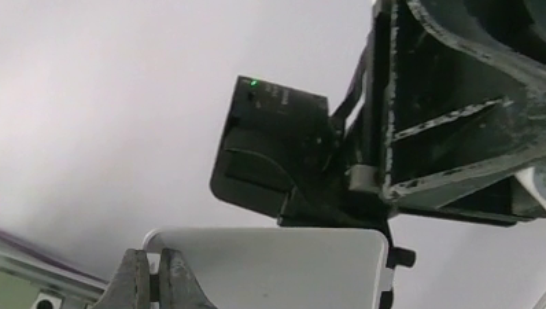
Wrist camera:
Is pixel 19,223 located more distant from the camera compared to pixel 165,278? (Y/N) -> Y
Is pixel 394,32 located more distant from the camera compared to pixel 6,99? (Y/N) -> N
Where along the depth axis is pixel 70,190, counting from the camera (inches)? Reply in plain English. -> From the viewpoint of this photo, pixel 70,190 is 28.0 in away.
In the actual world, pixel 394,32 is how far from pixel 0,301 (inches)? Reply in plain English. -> The straight-line distance between pixel 394,32 and pixel 0,301 is 28.8 in.
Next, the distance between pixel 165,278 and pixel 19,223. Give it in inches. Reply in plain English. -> The actual distance between pixel 165,278 and pixel 19,223 is close to 27.2 in.
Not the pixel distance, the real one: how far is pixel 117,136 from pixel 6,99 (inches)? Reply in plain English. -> The estimated distance from pixel 6,99 to pixel 117,136 is 5.5 in.
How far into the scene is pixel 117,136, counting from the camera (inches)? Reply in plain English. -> The image puts pixel 117,136 at a depth of 26.9 in.
